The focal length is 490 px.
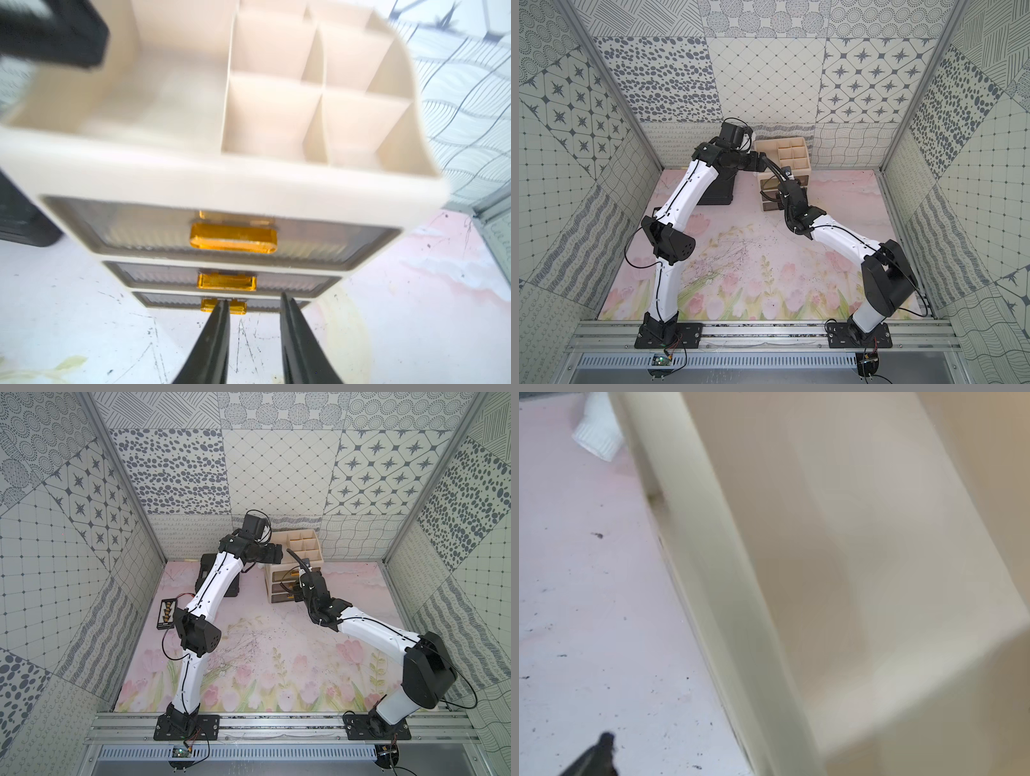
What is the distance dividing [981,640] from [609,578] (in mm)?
278

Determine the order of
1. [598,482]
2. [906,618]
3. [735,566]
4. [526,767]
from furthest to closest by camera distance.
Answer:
1. [598,482]
2. [526,767]
3. [906,618]
4. [735,566]

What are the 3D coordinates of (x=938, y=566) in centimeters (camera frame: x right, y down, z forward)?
(5.1, -0.5, 15.0)

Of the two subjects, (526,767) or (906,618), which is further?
(526,767)

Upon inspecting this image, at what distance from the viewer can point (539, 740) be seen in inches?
13.61

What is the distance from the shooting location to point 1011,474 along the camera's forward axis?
132 millimetres

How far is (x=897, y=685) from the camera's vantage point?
14.4cm

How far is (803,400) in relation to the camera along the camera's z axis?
0.15 meters

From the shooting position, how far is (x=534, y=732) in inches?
13.61

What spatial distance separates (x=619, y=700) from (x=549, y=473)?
0.15 meters

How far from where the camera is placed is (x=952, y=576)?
150 millimetres

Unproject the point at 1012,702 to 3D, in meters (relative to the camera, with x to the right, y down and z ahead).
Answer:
(0.073, 0.033, 0.149)

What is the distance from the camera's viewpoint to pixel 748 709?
0.10 meters

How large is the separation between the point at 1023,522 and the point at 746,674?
0.308ft

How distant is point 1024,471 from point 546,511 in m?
0.33

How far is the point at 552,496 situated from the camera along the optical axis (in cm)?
36.3

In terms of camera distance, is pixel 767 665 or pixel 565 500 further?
pixel 565 500

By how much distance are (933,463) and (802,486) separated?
4.5 centimetres

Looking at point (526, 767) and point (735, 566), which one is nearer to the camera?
point (735, 566)

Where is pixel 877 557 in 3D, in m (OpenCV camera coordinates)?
(0.032, -0.008, 0.147)

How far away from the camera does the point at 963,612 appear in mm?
150

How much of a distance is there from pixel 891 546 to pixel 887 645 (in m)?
0.03

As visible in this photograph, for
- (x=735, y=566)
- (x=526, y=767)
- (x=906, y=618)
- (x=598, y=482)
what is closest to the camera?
(x=735, y=566)
